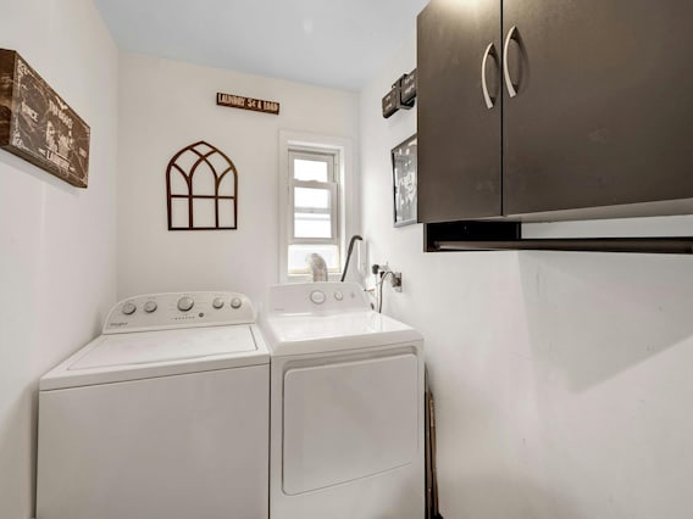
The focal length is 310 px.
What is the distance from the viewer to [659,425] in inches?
31.2

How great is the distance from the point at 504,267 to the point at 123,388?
4.94 ft

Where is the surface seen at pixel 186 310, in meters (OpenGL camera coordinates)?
(-0.93, -0.29, -1.77)

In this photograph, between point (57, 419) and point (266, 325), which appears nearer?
point (57, 419)

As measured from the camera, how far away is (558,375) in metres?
1.04

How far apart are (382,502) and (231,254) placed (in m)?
1.69

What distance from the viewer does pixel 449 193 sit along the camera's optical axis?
3.05 ft

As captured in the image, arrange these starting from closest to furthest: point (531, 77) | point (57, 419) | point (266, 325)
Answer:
1. point (531, 77)
2. point (57, 419)
3. point (266, 325)

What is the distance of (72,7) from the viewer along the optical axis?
4.33ft

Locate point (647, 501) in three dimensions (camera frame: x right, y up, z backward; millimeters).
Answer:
(784, -633, -817)

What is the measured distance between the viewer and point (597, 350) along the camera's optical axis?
926 millimetres

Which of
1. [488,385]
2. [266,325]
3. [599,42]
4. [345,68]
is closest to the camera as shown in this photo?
[599,42]

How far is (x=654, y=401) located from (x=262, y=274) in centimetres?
203

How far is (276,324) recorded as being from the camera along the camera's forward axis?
1.59m

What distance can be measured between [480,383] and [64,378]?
1.60m

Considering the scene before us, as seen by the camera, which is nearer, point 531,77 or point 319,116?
point 531,77

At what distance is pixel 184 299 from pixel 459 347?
1543 millimetres

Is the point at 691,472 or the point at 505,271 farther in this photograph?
the point at 505,271

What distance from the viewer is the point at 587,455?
0.95 metres

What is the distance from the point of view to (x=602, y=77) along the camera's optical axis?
559 mm

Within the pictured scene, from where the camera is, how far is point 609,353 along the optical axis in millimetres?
896

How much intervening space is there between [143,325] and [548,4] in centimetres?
202

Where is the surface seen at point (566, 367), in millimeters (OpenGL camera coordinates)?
(713, -351, -1012)
